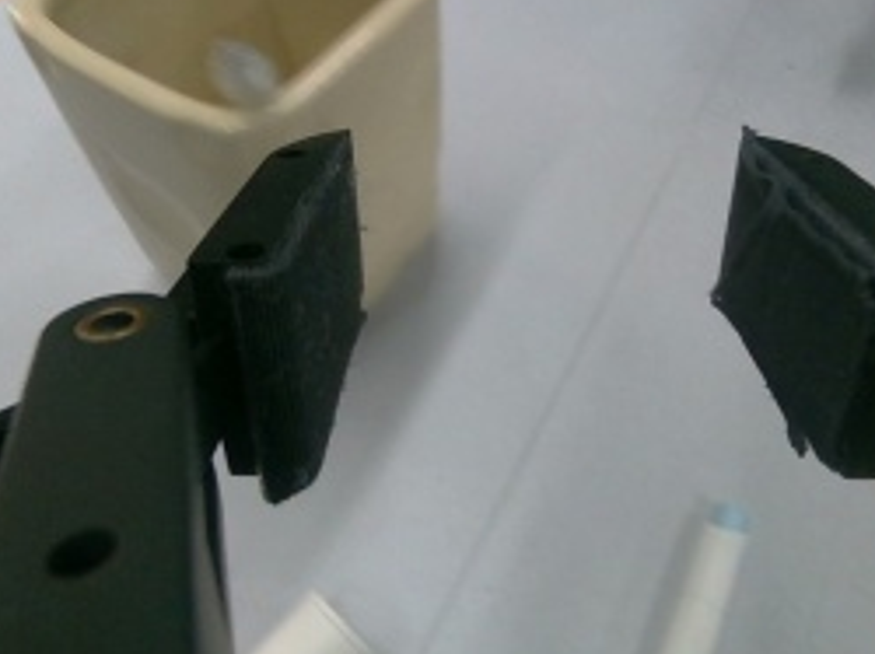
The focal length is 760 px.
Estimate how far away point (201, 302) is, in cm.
8.1
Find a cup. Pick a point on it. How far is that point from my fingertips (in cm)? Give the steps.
Where the fingertips would meet: at (527, 233), depth: about 10.8 cm
Cup: at (383, 106), depth: about 19.1 cm
Ahead = object depth - fingertip depth = 19.1 - 10.8 = 8.3 cm
Right of the fingertips: about -3.2 cm
Down from the fingertips: about -3.5 cm
Straight-line distance = sqrt(ahead^2 + right^2 + down^2) = sqrt(8.3^2 + (-3.2)^2 + (-3.5)^2) = 9.6 cm
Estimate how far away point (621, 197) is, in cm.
28.9
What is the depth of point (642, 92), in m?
0.32
